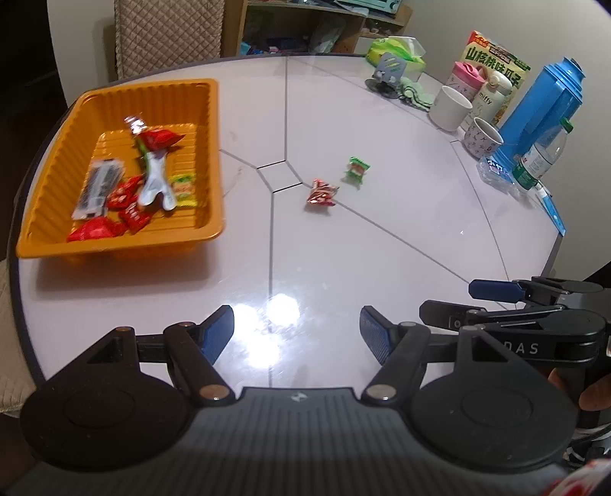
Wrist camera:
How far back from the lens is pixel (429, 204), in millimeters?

Depth: 410 mm.

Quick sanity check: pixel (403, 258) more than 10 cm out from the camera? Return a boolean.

true

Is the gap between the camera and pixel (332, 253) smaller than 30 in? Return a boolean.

true

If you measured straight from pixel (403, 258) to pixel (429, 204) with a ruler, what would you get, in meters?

Estimated: 0.124 m.

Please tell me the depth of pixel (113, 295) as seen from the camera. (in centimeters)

24.1 cm or so.

